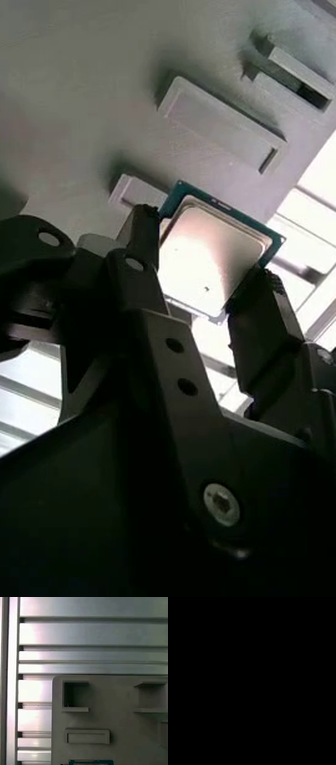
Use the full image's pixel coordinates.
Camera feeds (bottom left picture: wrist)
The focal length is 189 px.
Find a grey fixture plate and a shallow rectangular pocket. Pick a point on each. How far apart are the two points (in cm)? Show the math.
Grey fixture plate: pixel (128, 724), depth ≈ 25.0 cm
Shallow rectangular pocket: pixel (87, 735), depth ≈ 24.1 cm
Difference across the image ≈ 5.7 cm
Depth difference = 25.0 - 24.1 = 0.9 cm
Straight-line distance = √(difference across the image² + depth difference²) = √(5.7² + 0.9²) = 5.8 cm
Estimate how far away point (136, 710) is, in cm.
23.5
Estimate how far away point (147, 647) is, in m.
0.261
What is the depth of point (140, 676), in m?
0.259
